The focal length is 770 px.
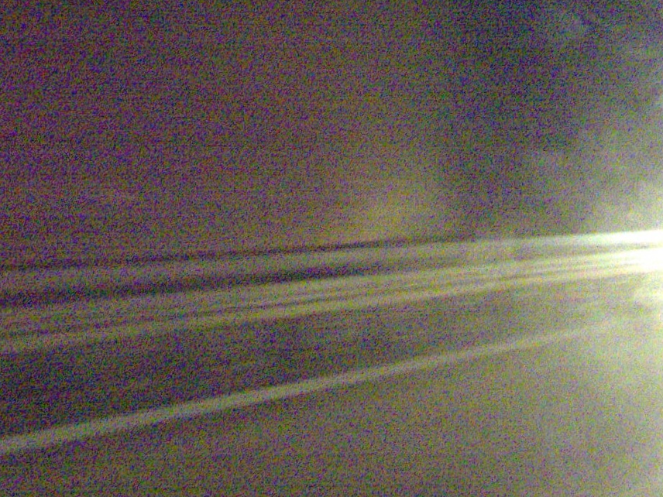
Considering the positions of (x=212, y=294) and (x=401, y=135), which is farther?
(x=401, y=135)

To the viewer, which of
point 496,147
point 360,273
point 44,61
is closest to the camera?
point 44,61

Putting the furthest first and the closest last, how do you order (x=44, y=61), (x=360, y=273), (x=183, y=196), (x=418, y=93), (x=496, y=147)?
(x=496, y=147)
(x=418, y=93)
(x=360, y=273)
(x=183, y=196)
(x=44, y=61)

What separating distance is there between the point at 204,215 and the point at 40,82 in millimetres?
1692

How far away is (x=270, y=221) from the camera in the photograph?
7.35 meters

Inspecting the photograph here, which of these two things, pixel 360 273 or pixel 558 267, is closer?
pixel 360 273

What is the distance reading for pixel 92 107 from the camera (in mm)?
6405

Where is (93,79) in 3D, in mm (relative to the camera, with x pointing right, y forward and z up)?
(-1916, 6384, 1329)

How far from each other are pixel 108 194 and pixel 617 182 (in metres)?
12.5

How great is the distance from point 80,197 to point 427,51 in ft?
20.0

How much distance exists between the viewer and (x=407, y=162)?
909cm

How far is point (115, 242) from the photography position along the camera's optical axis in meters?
6.45

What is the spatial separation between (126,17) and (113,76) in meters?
0.50

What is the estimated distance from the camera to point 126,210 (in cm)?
654

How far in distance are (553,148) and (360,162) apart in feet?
31.5

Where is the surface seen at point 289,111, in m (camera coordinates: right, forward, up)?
(-0.40, 7.47, 1.28)

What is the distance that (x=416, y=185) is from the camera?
31.8ft

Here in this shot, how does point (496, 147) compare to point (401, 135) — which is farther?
point (496, 147)

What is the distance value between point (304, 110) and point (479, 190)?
756 centimetres

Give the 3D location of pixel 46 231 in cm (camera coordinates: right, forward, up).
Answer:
(-218, 619, 13)

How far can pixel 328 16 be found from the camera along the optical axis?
767cm

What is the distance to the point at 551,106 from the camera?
16.9 metres

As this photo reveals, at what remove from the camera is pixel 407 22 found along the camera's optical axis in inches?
372
